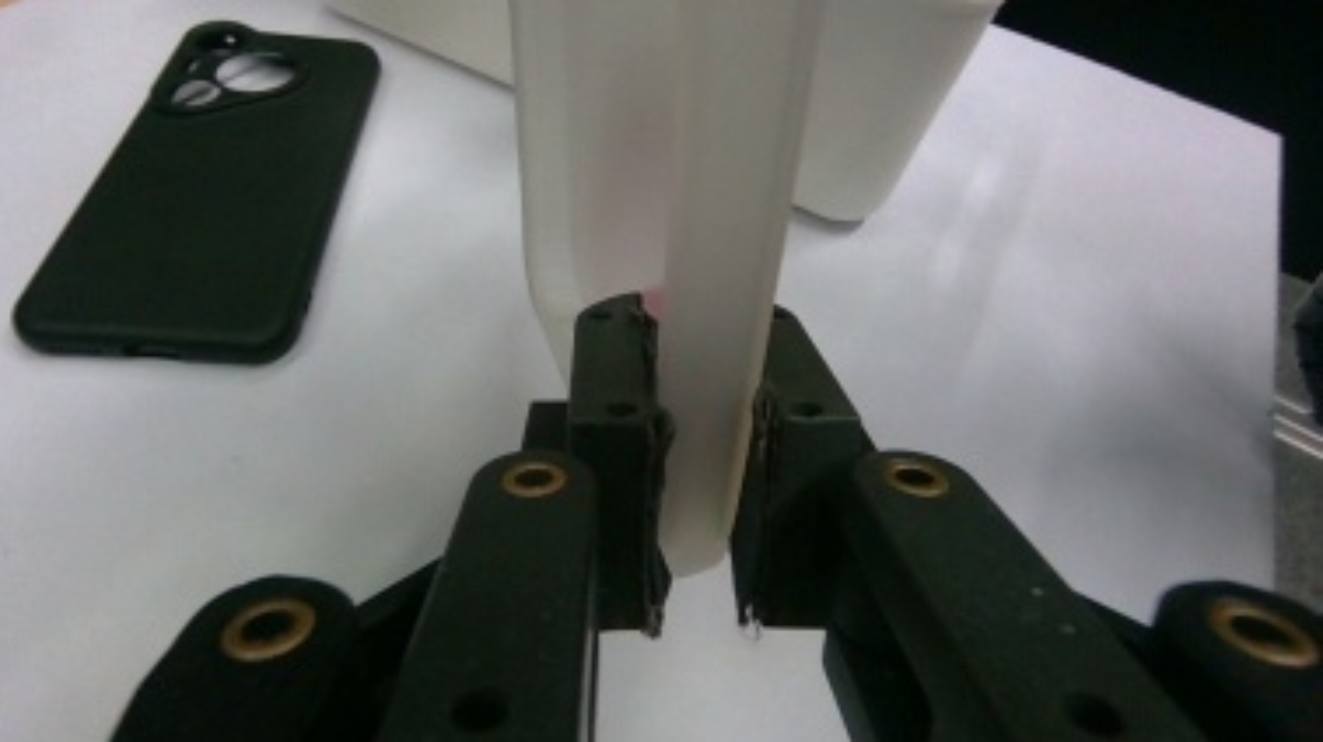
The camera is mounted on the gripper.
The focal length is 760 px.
What's the grasp width for the black phone case in cm? -> 7.7
Camera distance of the black phone case in cm? -> 24.1
